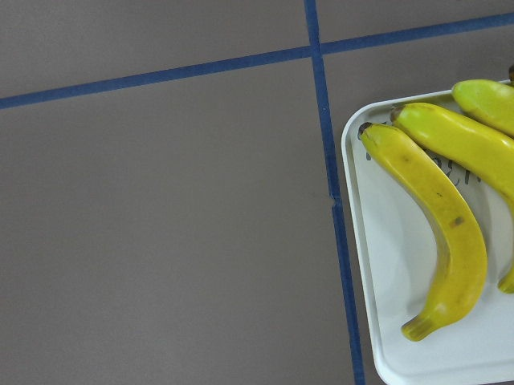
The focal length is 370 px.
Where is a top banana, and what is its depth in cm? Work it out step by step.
Position in the image: (486, 100)
Edge pixels: (479, 120), (497, 82)
Apparent span = √((497 - 479)² + (120 - 82)²) = 42 px
Physical span ≈ 3.2 cm
Distance from the camera = focal length × physical span / apparent span = 370 × 3.2 / 42 = 28.2 cm
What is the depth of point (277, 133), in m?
0.339
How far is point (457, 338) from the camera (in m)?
0.345
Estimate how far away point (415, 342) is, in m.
0.348
